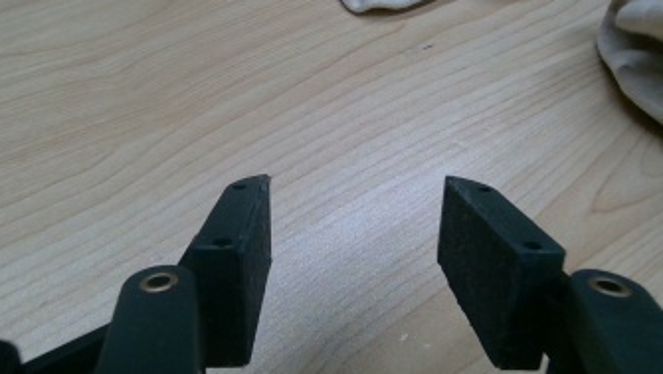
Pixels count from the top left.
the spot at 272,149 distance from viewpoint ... 0.18 m
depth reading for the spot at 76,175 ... 0.17 m
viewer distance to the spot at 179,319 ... 0.06 m
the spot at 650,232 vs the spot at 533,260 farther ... The spot at 650,232
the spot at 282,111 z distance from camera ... 0.19 m
